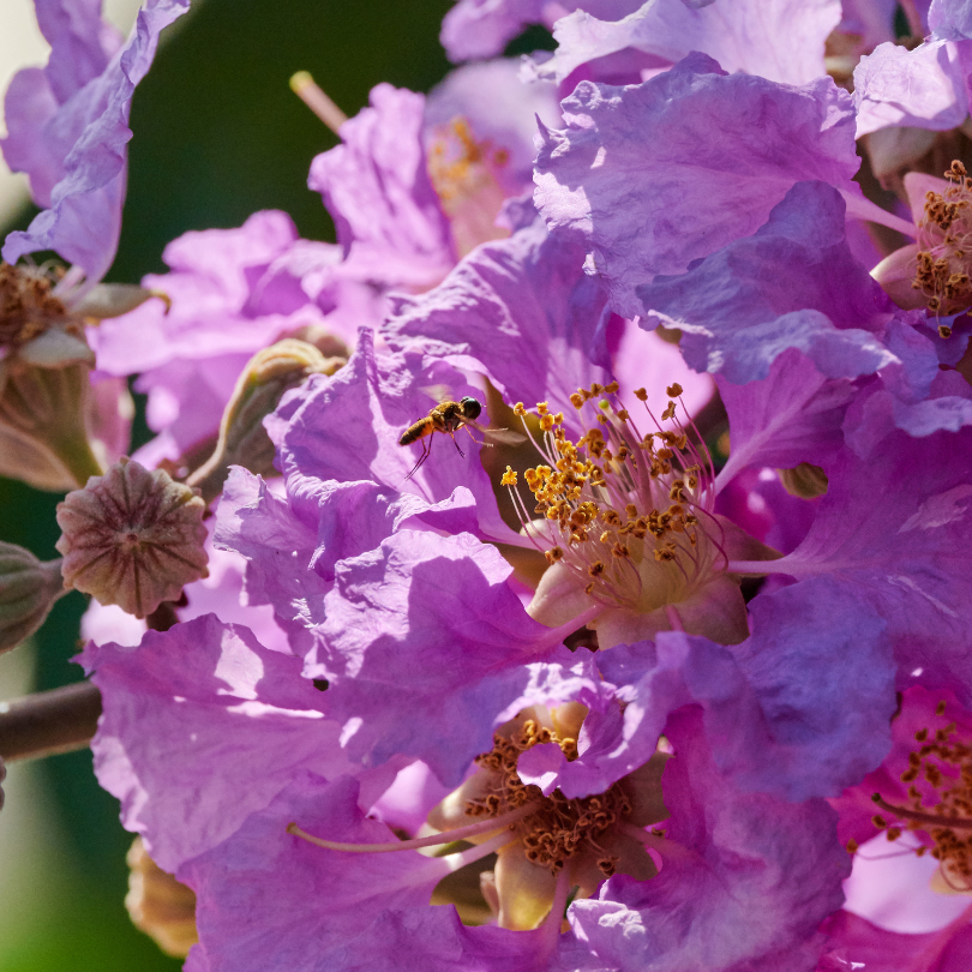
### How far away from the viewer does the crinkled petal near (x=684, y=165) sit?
17.0 cm.

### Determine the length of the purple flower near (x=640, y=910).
5.7 cm.

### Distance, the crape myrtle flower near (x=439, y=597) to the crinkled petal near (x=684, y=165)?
4.4 cm.

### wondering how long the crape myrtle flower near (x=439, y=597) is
5.8 cm.

